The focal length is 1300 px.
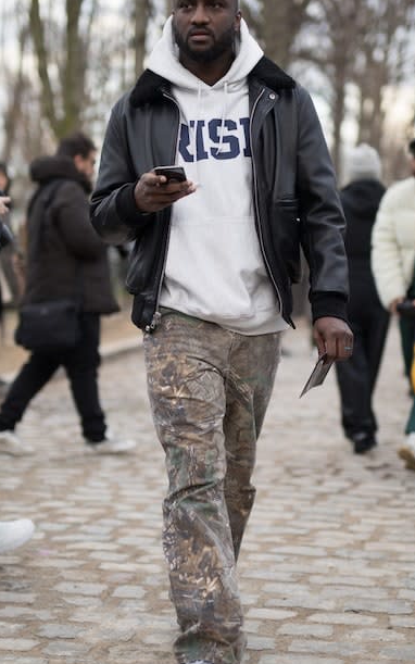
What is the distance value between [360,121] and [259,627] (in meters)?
28.2

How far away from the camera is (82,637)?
175 inches

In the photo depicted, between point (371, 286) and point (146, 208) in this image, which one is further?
point (371, 286)

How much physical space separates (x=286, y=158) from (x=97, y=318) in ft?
16.0

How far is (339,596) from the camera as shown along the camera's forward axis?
199 inches

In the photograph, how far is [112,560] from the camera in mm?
5619

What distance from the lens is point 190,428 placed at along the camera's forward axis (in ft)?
12.5

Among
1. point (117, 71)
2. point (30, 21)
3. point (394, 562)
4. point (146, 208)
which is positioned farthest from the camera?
point (117, 71)

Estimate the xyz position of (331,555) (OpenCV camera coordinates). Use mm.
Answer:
(553, 995, 5765)

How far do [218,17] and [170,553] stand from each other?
164 cm

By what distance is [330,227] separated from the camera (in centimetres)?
402

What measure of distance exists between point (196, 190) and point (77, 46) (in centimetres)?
1355

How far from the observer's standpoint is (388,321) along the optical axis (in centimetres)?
903

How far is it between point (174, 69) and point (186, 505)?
4.47ft

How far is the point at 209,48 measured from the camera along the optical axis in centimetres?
399

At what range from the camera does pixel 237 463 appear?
419 centimetres

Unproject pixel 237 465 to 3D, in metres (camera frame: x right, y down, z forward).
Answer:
(0.10, 0.43, 4.19)

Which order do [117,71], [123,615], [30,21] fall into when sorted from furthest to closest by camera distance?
[117,71], [30,21], [123,615]

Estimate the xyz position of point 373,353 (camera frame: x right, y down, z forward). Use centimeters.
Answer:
(115, 15, 903)

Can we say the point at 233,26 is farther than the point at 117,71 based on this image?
No

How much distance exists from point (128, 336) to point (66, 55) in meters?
4.65

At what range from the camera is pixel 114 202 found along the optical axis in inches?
153

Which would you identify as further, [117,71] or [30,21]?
[117,71]
